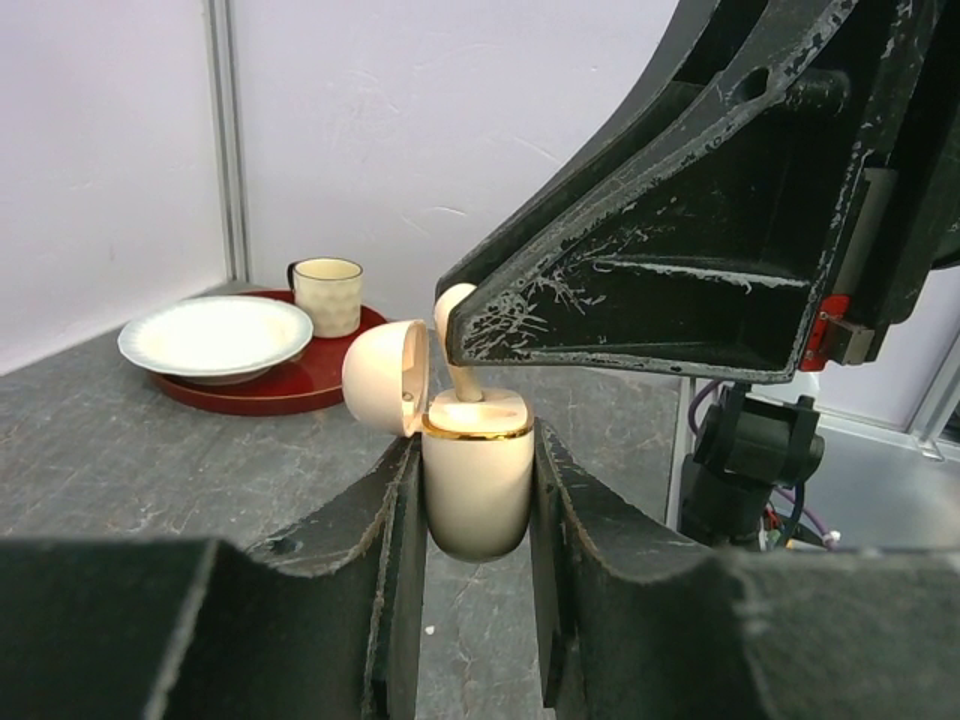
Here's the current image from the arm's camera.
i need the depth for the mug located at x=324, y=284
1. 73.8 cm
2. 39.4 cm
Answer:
1
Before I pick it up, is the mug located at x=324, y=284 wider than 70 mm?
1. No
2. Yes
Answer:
2
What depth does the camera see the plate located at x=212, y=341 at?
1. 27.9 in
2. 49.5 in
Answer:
1
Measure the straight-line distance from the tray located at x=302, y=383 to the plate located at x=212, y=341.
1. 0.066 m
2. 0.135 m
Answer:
2
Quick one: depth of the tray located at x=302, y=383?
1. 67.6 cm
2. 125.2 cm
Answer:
1
